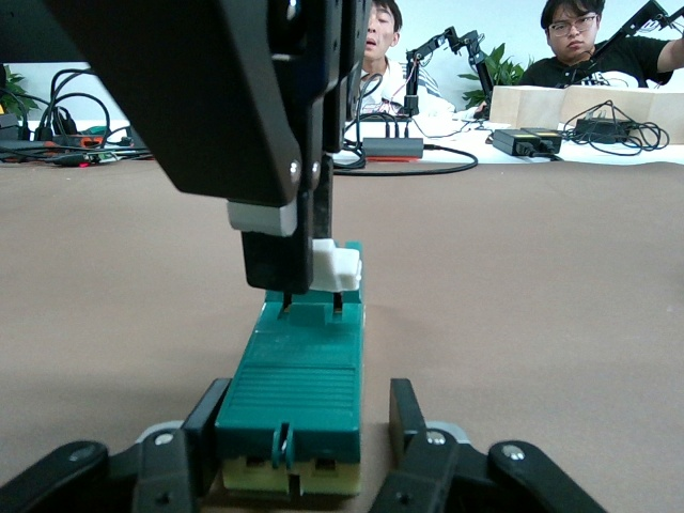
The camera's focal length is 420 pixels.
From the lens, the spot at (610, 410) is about 6.4 in away.
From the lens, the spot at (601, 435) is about 6.0 in away.
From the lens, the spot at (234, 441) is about 4.9 in away.
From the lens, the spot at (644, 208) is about 15.6 in away.
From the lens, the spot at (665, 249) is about 12.1 in away.
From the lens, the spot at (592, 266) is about 11.1 in away.
